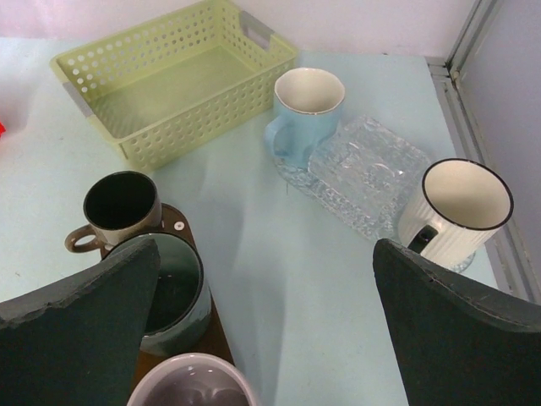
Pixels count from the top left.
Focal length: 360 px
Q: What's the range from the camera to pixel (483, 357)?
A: That's 3.0 in.
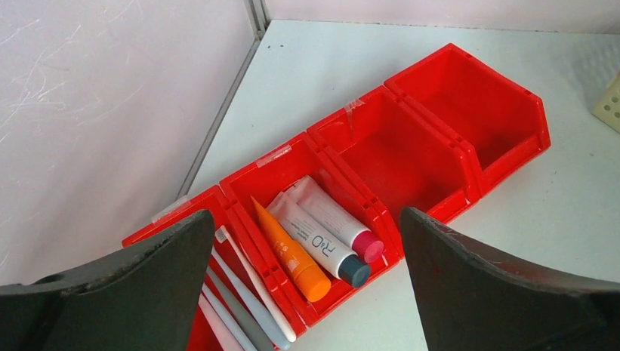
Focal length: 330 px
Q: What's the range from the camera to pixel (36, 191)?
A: That's 12.1 in.
